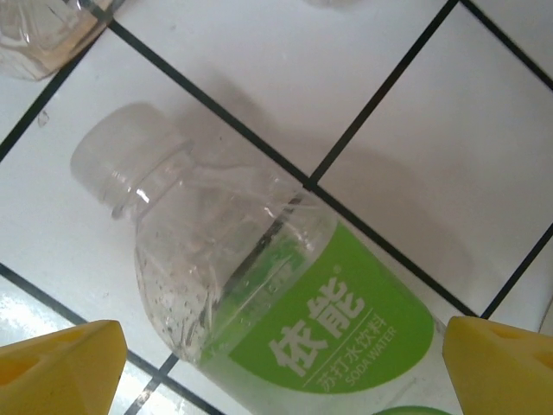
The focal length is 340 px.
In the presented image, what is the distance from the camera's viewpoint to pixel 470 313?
0.151 m

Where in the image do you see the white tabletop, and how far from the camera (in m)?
(259,52), 0.133 m

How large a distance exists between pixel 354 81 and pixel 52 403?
138mm

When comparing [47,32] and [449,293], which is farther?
[449,293]

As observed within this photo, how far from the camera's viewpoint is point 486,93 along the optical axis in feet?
0.472

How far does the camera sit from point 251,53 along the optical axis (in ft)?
0.436

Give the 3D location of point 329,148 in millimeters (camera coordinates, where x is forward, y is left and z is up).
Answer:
(139, -22, 26)

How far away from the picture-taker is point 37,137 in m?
0.127

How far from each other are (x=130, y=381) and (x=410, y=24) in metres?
0.186

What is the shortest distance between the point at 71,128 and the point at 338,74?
4.16 inches

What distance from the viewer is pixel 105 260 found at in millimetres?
133

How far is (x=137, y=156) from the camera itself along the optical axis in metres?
0.132

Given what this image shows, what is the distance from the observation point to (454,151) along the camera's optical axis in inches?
5.69

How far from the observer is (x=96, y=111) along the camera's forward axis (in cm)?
12.9

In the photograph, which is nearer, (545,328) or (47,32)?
(47,32)

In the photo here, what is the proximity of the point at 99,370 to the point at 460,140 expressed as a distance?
0.500ft

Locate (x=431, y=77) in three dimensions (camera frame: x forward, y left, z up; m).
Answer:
(0.141, -0.065, 0.056)
